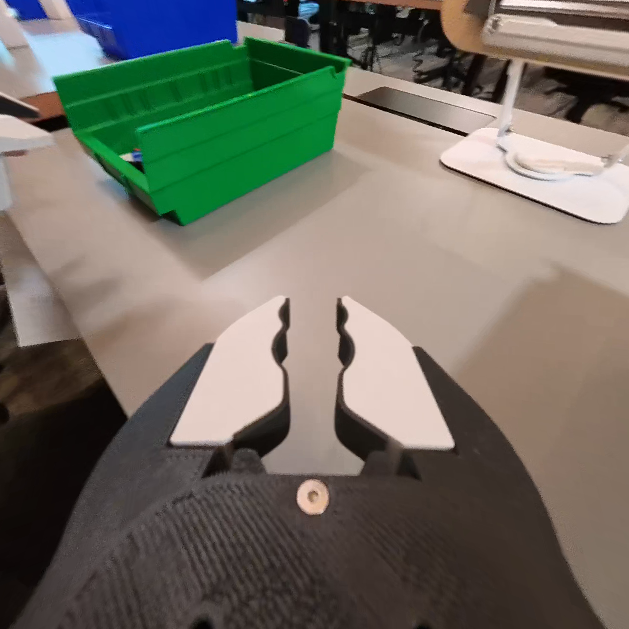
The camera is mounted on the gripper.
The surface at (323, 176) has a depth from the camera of 0.37 metres.
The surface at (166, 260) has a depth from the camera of 0.28 metres.
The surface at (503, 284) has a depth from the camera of 0.25 metres.
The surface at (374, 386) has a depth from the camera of 0.08 metres.
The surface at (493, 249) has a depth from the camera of 0.28 metres.
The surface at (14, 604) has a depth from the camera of 0.19 metres.
